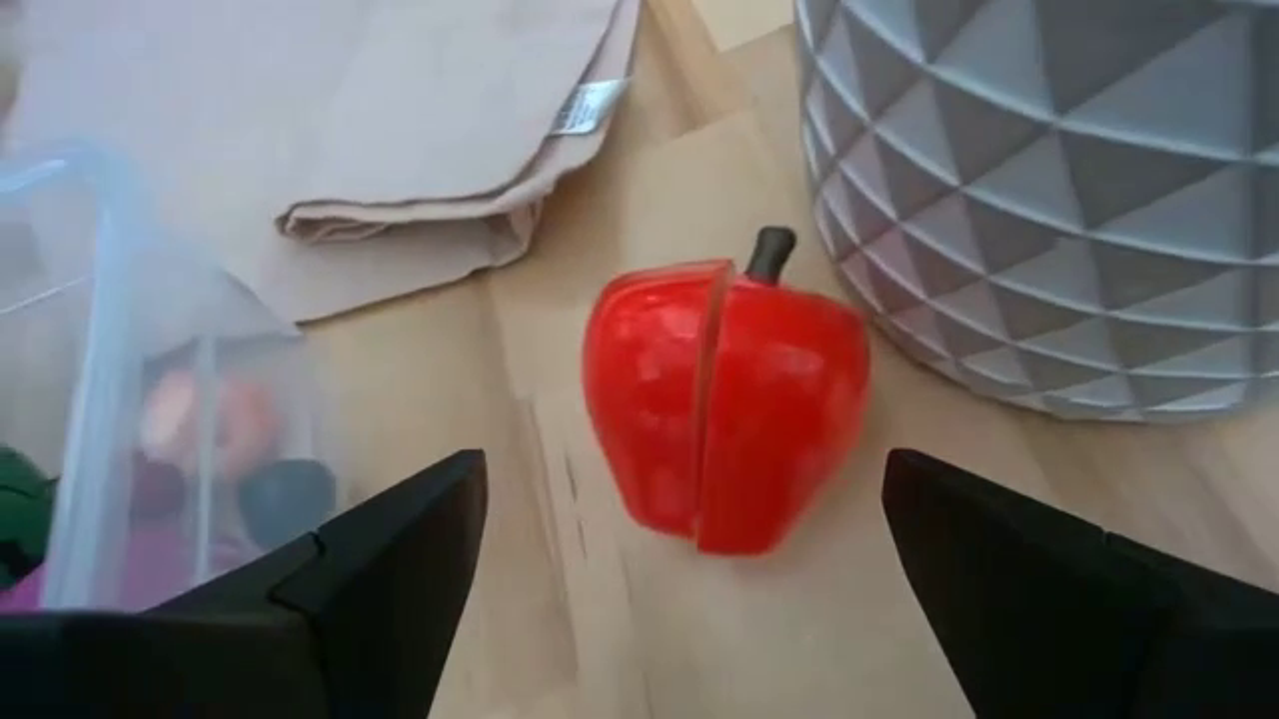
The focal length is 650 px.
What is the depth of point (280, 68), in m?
0.260
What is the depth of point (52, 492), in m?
0.181
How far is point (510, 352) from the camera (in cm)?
18.5
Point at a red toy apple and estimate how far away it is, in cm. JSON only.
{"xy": [726, 358], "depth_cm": 11.0}
